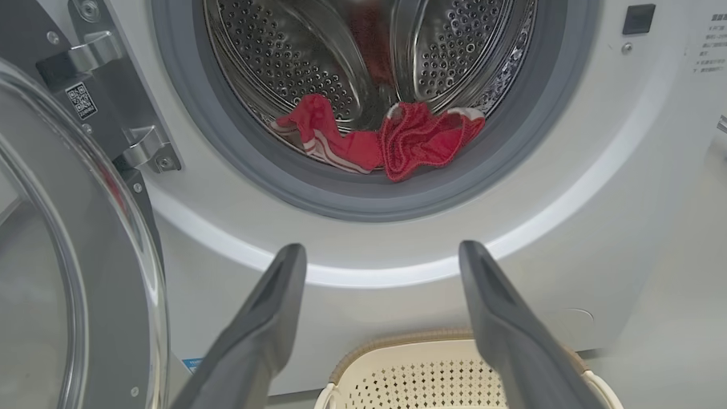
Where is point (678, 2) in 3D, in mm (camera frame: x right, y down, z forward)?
(233, -150, 275)

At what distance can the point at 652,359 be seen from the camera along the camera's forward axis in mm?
603

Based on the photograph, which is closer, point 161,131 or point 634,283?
point 161,131

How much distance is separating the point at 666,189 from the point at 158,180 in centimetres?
48.3

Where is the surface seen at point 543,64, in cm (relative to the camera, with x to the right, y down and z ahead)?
(15.7, -12.2, 33.6)

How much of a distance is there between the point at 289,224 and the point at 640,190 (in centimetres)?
35.0

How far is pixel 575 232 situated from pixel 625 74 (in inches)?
6.49

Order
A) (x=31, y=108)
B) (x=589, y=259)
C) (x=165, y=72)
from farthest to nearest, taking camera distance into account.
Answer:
(x=589, y=259), (x=165, y=72), (x=31, y=108)

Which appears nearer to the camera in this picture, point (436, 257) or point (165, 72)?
point (165, 72)

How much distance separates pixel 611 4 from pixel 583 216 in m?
0.199

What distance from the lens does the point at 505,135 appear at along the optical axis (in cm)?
36.1

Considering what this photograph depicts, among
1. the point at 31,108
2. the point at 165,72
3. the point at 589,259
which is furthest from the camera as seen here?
the point at 589,259

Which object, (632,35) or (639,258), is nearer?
(632,35)

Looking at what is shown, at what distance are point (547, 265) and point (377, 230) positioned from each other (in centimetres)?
19.7

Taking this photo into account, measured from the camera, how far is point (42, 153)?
0.220 metres

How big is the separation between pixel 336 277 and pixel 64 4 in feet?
1.083

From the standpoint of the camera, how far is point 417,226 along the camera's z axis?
42.0 centimetres

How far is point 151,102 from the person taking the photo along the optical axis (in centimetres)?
31.5

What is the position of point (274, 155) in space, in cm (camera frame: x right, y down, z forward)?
(-8.4, -4.6, 37.4)

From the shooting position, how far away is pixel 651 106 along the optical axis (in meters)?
0.325

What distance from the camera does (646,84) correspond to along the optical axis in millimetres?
314

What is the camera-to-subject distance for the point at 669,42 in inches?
11.48

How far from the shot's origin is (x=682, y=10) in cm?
27.8
